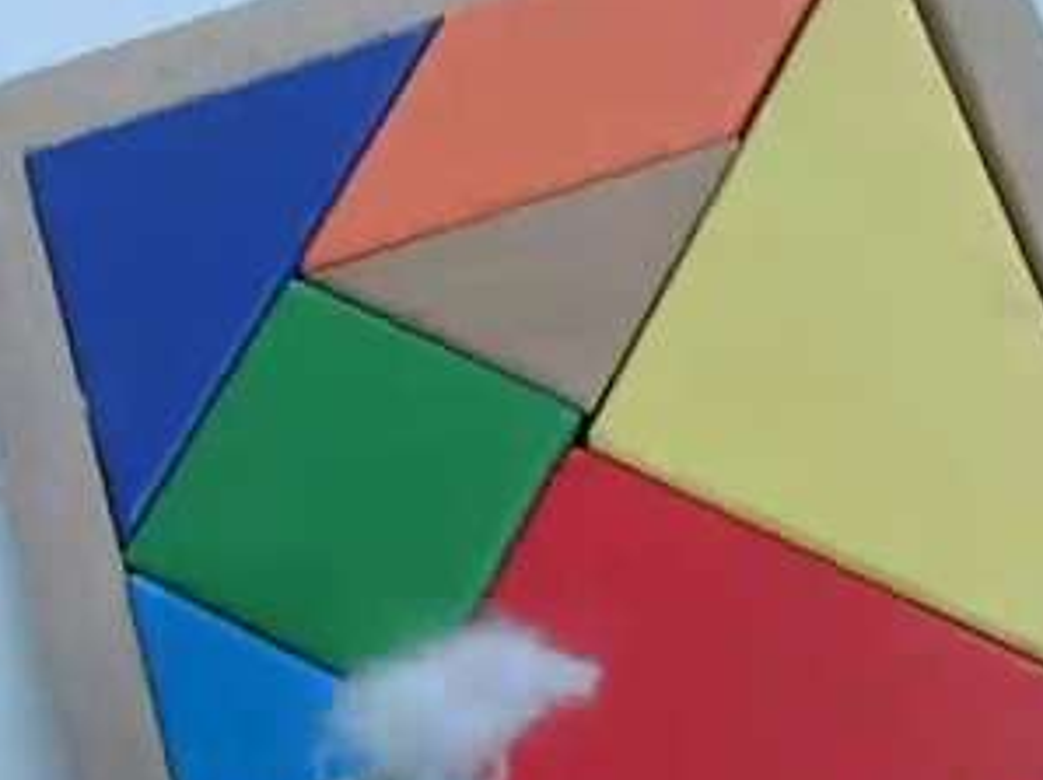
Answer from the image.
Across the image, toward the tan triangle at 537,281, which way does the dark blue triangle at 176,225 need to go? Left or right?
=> right
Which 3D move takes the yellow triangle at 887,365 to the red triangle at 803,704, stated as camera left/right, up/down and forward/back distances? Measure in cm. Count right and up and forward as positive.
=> -1.0, -3.4, -0.8
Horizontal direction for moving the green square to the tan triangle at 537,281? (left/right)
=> right
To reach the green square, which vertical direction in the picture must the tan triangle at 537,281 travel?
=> down
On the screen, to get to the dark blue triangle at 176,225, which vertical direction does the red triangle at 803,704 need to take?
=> up
